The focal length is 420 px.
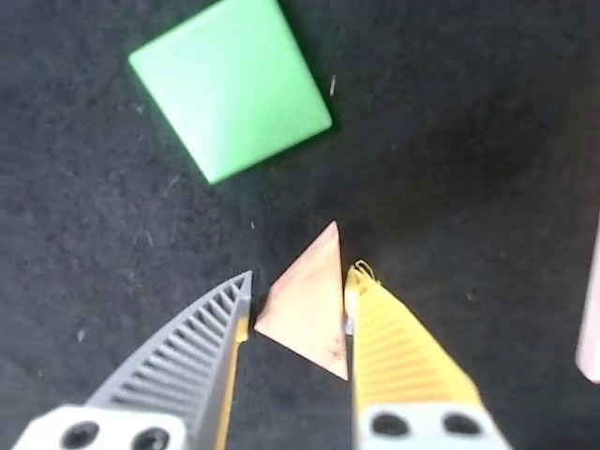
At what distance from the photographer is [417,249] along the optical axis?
130 millimetres

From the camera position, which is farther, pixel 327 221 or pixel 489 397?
pixel 489 397

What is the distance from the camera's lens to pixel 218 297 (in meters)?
0.116

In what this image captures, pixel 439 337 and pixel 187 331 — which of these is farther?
pixel 439 337

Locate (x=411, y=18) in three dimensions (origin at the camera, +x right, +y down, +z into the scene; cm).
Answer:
(2.7, -5.0, 10.3)

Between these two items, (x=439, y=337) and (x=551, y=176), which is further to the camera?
(x=439, y=337)

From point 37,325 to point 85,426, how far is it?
0.087 metres

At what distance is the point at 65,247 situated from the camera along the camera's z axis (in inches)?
5.10

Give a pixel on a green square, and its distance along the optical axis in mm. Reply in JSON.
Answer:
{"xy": [232, 85], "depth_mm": 105}

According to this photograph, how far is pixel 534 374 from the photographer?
15.5 cm

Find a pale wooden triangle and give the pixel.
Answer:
(309, 305)

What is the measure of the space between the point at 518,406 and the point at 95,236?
16.3 cm

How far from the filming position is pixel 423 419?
0.075 metres

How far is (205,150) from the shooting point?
113 millimetres

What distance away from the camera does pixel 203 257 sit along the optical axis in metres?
0.131

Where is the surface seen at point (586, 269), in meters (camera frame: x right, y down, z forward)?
(0.090, 0.013, 0.134)

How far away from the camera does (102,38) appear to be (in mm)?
105

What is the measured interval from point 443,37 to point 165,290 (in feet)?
0.356
